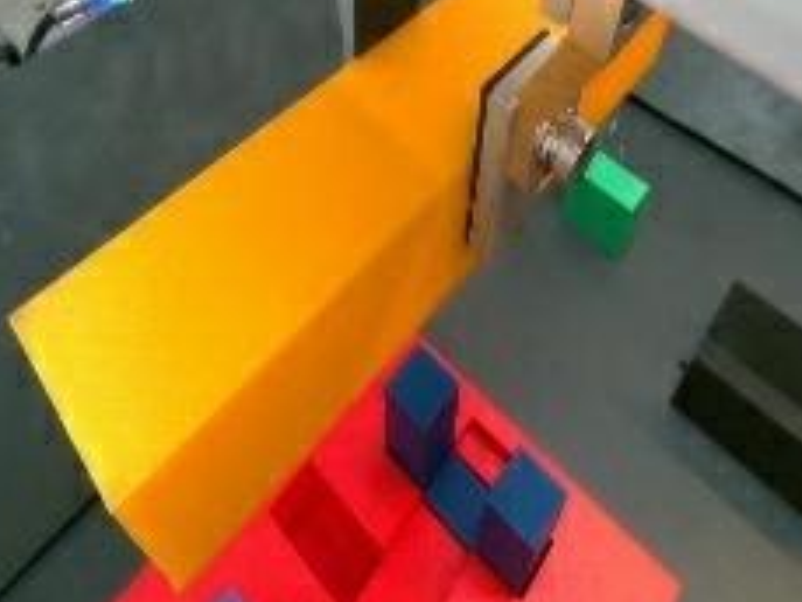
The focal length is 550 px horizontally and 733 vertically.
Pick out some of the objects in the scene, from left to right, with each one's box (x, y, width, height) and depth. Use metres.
1. blue block: [385, 346, 74, 140]; 0.296 m
2. blue block: [424, 452, 66, 101]; 0.336 m
3. blue block: [476, 448, 91, 147]; 0.267 m
4. green block: [564, 150, 87, 106]; 0.467 m

